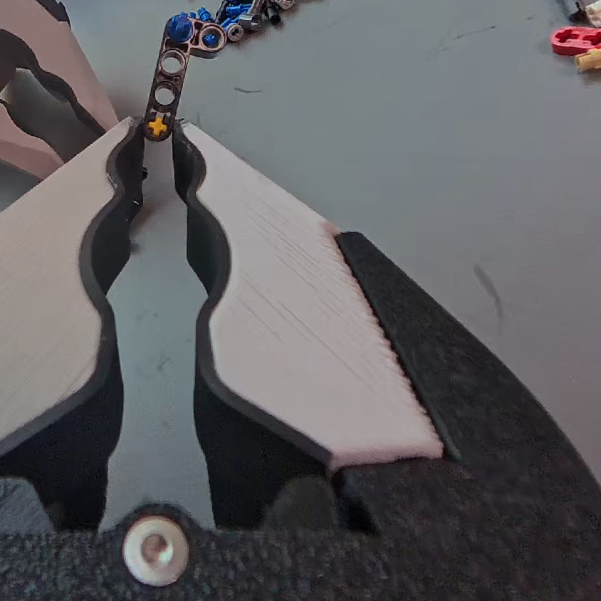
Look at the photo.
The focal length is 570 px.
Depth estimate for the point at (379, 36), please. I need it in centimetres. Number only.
21.1
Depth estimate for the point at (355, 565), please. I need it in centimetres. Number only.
5.9
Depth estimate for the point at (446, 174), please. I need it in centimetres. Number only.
18.1
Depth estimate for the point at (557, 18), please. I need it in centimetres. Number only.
18.5
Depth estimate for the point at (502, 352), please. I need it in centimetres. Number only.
15.8
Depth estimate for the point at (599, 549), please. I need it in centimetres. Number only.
7.0
